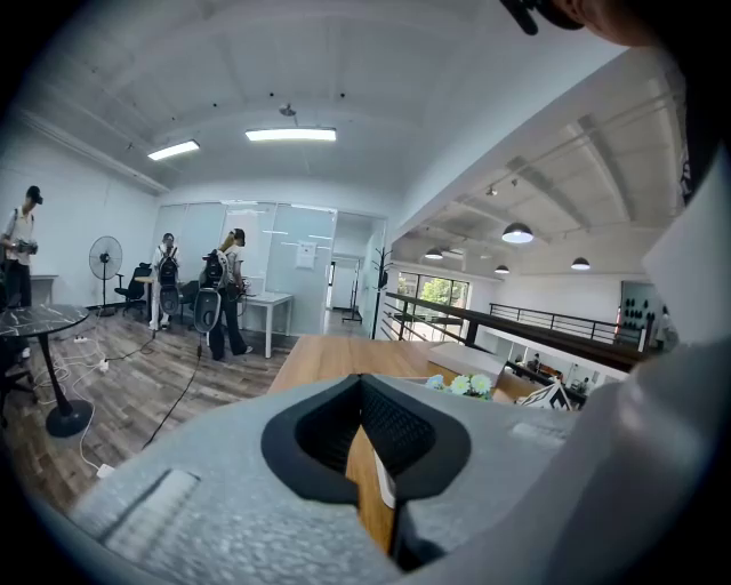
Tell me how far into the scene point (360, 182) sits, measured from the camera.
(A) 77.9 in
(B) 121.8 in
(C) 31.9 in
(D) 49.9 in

(B)

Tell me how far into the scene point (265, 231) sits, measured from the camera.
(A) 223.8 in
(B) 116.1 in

(B)

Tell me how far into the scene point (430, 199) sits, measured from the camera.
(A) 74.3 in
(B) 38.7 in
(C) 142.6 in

(A)

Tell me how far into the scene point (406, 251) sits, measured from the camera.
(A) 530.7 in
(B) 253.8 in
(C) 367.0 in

(B)

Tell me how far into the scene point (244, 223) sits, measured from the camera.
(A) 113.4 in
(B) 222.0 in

(A)

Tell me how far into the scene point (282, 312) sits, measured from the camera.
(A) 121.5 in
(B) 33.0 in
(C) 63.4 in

(A)

